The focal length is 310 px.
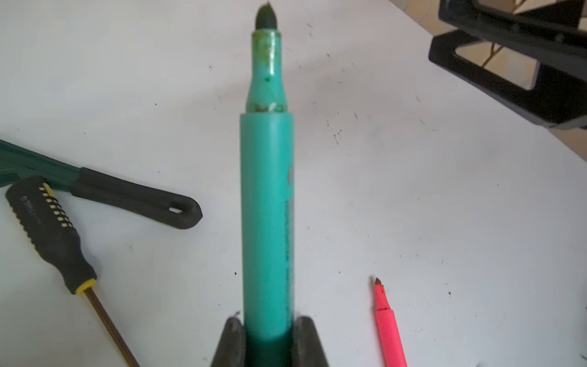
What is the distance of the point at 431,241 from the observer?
0.327 metres

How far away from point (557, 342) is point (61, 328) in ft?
1.358

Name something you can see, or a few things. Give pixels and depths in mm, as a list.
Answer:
- black-handled screwdriver [55,234]: 204 mm

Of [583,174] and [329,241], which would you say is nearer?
[329,241]

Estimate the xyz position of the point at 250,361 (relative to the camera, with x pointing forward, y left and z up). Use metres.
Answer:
(0.080, 0.011, -0.042)

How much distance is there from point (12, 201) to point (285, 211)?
23.5cm

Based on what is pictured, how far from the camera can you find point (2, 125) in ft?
0.838

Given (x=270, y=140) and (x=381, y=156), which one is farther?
(x=381, y=156)

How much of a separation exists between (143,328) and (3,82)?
26.9 cm

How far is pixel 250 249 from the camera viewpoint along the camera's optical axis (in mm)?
80

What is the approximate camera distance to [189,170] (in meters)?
0.287

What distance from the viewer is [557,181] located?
0.436 meters

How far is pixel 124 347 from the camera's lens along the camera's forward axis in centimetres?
20.3

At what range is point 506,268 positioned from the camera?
0.337 m

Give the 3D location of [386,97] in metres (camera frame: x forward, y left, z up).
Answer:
(0.431, -0.128, 0.113)

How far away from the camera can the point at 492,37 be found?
13.4 centimetres

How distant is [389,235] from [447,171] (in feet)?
0.428

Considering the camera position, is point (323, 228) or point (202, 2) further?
point (202, 2)
